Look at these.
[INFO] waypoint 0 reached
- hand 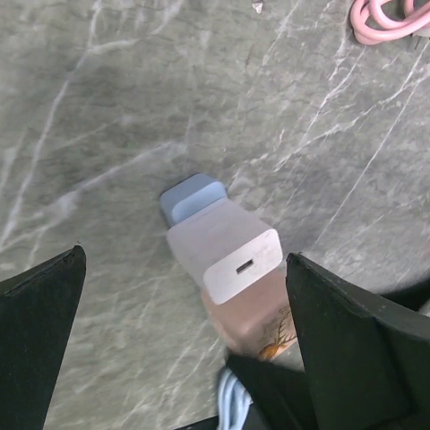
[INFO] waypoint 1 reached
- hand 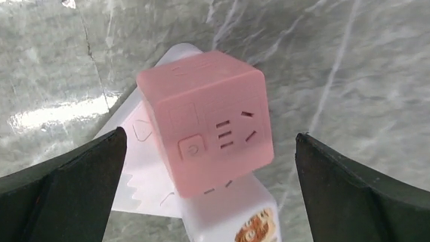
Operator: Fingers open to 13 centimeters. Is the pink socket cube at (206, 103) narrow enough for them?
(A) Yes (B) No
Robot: A
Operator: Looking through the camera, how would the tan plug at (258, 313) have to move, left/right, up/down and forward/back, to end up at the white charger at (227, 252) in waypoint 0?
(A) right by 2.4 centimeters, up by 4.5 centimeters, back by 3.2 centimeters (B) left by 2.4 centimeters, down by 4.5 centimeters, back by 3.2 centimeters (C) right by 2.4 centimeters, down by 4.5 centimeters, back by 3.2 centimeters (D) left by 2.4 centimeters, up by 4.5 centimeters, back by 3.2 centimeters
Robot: D
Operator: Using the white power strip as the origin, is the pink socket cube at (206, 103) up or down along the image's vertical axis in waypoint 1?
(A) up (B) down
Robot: A
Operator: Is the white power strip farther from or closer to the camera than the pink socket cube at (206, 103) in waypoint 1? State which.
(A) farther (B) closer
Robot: A
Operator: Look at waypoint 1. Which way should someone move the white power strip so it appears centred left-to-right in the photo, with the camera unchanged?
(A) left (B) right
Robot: B
